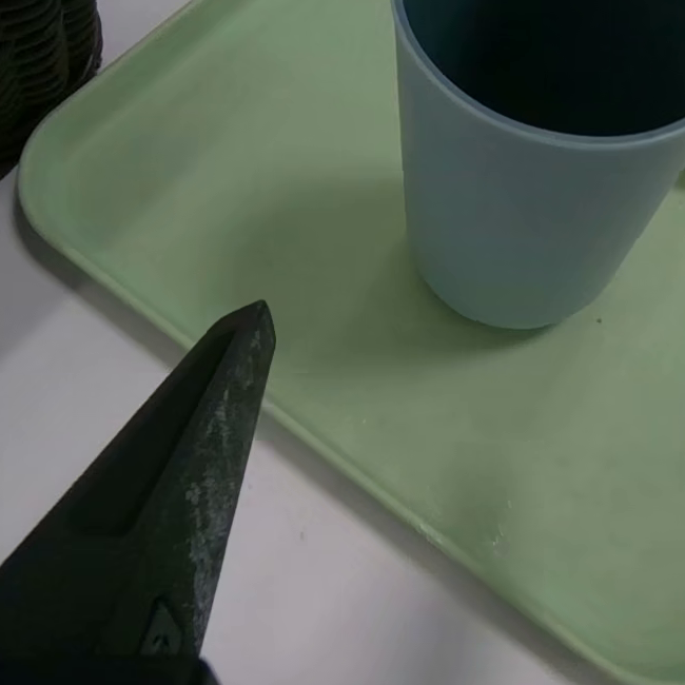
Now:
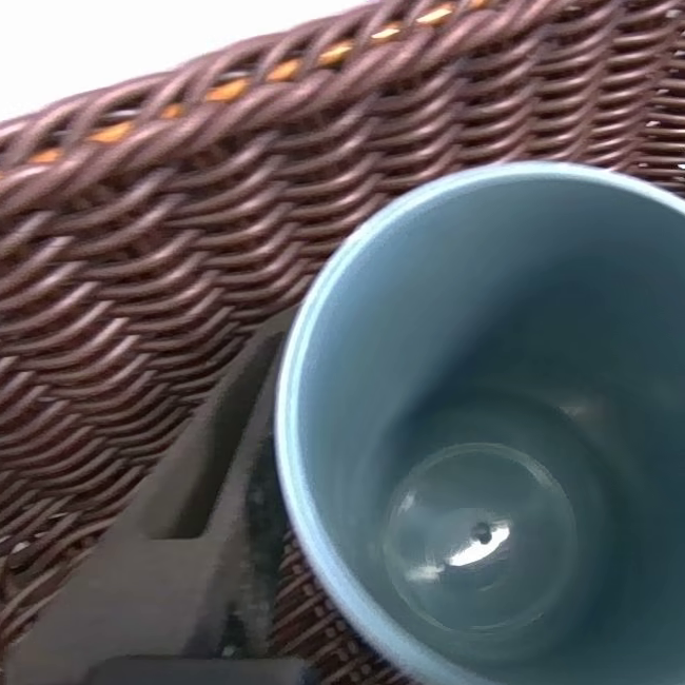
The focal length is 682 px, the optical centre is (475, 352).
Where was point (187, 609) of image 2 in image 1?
on the gripper
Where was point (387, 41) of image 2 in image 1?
out of view
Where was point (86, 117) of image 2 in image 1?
out of view
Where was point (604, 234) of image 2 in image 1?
out of view
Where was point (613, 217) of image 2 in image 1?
out of view
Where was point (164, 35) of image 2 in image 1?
out of view
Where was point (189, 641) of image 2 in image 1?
on the gripper
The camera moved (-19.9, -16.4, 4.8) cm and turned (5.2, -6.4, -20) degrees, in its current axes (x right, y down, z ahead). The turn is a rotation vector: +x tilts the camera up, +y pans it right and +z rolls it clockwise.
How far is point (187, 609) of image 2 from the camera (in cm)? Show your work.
Match in image 1: it moves with the camera, so can't triangulate
Depth by eye ~ 7.2 cm
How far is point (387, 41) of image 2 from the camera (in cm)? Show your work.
Match in image 1: out of view, so can't triangulate
Depth by eye ~ 11.8 cm
